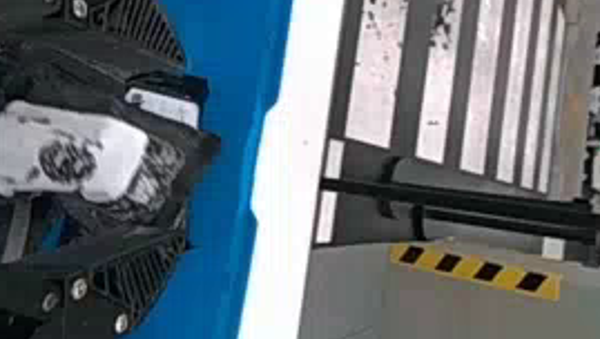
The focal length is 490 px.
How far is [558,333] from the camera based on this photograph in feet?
6.282

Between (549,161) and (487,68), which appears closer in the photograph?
(487,68)

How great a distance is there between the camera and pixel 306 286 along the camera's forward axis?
1842mm

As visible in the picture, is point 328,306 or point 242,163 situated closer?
point 242,163

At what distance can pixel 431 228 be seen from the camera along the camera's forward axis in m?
2.822

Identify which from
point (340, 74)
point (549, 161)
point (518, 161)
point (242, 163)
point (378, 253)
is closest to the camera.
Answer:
point (242, 163)

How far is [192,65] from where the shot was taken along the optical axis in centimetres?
37.7

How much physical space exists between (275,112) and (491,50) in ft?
11.199

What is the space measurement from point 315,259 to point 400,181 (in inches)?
29.57

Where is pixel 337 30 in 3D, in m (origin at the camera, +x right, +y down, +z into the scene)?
(0.044, -0.159, 0.544)

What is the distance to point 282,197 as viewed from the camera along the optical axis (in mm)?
499

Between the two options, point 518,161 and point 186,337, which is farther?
point 518,161

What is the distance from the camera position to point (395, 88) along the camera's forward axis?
89.72 inches

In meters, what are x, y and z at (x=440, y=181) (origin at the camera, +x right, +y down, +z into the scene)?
(0.850, 0.074, 2.866)

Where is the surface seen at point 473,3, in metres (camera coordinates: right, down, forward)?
(1.150, -1.099, 3.054)

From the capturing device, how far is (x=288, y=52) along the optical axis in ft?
1.550

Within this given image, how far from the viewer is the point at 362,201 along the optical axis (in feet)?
6.925

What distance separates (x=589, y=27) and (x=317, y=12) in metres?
6.671

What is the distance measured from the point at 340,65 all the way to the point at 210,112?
157.3 centimetres

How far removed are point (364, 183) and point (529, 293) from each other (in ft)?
3.119

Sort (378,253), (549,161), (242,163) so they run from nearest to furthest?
(242,163) < (378,253) < (549,161)

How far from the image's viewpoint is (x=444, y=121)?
281.8 cm

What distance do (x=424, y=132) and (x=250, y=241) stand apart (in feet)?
7.797
